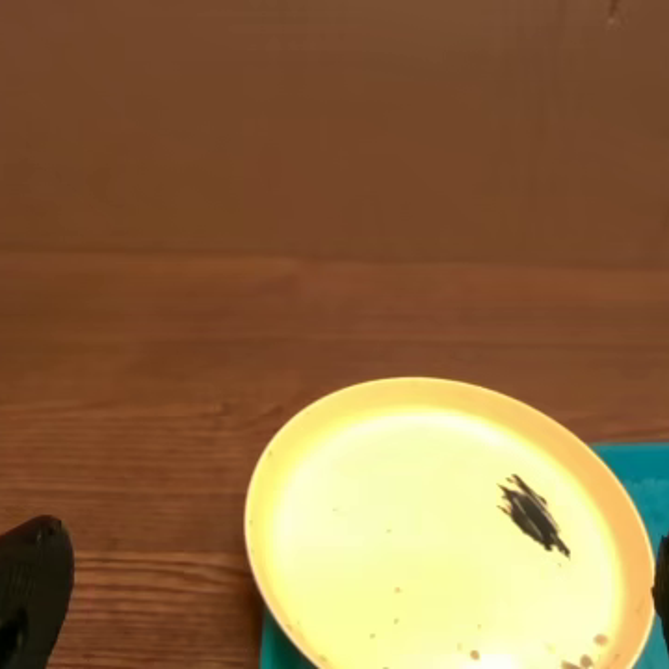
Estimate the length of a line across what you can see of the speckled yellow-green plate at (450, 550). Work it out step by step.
Actual size ≈ 18.3 cm
Edge pixels: (246, 523), (642, 523)
Apparent size = 642 - 246 = 396 px
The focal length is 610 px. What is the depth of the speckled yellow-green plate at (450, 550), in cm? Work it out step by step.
Depth = focal length * actual size / apparent size = 610 * 18.3 / 396 = 28.2 cm
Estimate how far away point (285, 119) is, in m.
0.549
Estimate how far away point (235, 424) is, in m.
0.380
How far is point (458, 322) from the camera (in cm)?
50.2
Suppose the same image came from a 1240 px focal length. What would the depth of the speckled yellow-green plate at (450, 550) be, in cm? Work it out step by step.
Depth = focal length * actual size / apparent size = 1240 * 18.3 / 396 = 57.3 cm
